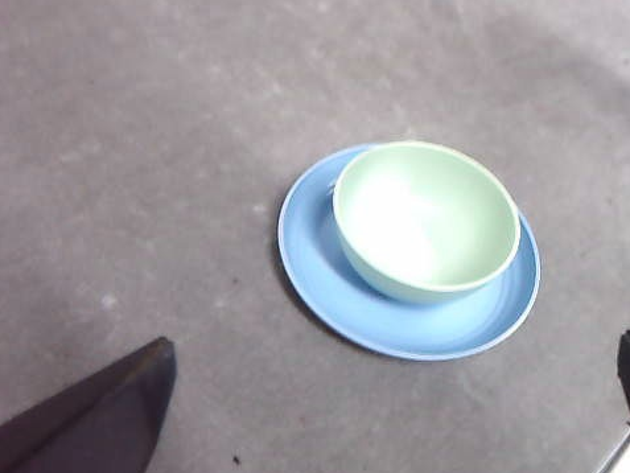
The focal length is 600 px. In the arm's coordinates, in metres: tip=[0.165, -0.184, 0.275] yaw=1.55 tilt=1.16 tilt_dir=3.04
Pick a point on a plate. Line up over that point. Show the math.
Plate: at (458, 328)
Spot straight below the gripper: below the picture
Error right in the picture: about 0.084 m
Error up in the picture: about 0.177 m
Picture right, in the arm's axes = (cos(yaw), sin(yaw)) = (cos(1.55), sin(1.55)) = (0.021, 1.000)
Picture up, in the arm's axes = (-sin(yaw), cos(yaw)) = (-1.000, 0.021)
Move = error right * picture right + error up * picture up = 0.084 * (0.021, 1.000) + 0.177 * (-1.000, 0.021) = (-0.175, 0.088) m
New position = tip + move = (0.165, -0.184) + (-0.175, 0.088) = (-0.010, -0.096) m
Distance to move = sqrt((-0.175)^2 + 0.088^2) = 0.196 m
Already lined up (within 0.02 m)? 0.196 >= 0.02, so no
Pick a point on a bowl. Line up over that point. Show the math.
Bowl: at (425, 218)
Spot straight below the gripper: below the picture
Error right in the picture: about 0.062 m
Error up in the picture: about 0.275 m
Picture right, in the arm's axes = (cos(yaw), sin(yaw)) = (cos(1.55), sin(1.55)) = (0.021, 1.000)
Picture up, in the arm's axes = (-sin(yaw), cos(yaw)) = (-1.000, 0.021)
Move = error right * picture right + error up * picture up = 0.062 * (0.021, 1.000) + 0.275 * (-1.000, 0.021) = (-0.274, 0.068) m
New position = tip + move = (0.165, -0.184) + (-0.274, 0.068) = (-0.109, -0.116) m
Distance to move = sqrt((-0.274)^2 + 0.068^2) = 0.282 m
Already lined up (within 0.02 m)? 0.282 >= 0.02, so no
